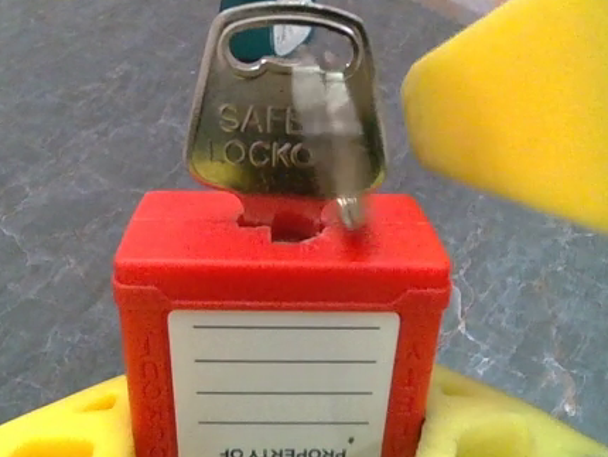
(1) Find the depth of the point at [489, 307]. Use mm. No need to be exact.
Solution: 343 mm.
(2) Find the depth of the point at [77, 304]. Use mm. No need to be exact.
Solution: 307 mm.
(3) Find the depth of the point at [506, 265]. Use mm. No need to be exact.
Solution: 368 mm.
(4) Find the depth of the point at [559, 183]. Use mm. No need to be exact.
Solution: 66 mm.
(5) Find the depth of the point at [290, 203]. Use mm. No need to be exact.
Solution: 64 mm.
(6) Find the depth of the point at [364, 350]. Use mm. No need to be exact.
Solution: 63 mm.
